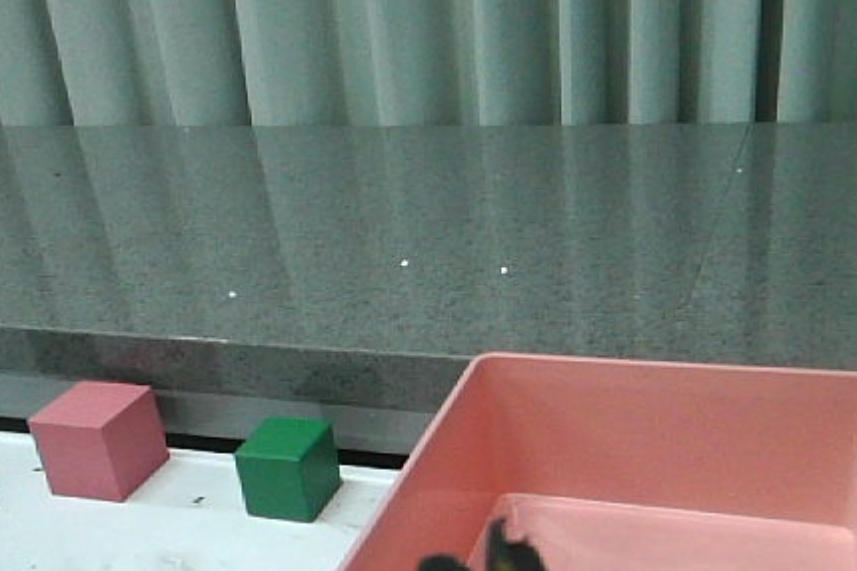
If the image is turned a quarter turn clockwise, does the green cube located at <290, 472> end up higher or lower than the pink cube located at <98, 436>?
lower

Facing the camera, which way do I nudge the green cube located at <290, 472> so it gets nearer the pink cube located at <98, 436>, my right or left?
right

